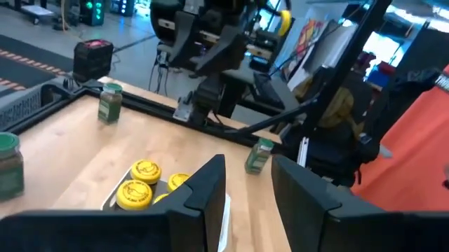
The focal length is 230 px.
Input: Along the gripper's pointing direction, would the green lid located at (10, 141) lie beyond a 100 millimeters advance?
A) No
B) Yes
Output: B)
Input: My fingers vs the green lid located at (10, 141): how far apart, left to right?
A) 334 millimeters to the left
B) 334 millimeters to the right
Output: A)
